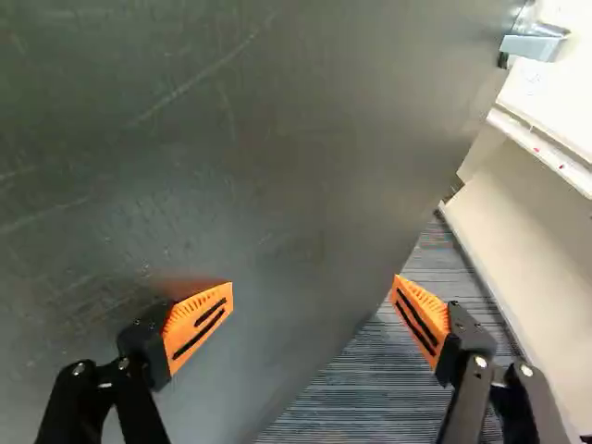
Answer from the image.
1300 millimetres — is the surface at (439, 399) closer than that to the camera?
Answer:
yes
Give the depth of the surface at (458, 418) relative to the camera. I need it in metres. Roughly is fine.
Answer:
It's 0.08 metres away.
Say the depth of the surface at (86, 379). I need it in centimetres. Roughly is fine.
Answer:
9 centimetres from the camera.
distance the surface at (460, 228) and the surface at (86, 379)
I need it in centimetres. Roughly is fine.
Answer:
I get 159 centimetres.
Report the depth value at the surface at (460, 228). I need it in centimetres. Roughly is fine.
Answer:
About 130 centimetres from the camera.
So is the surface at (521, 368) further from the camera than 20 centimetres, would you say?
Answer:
no
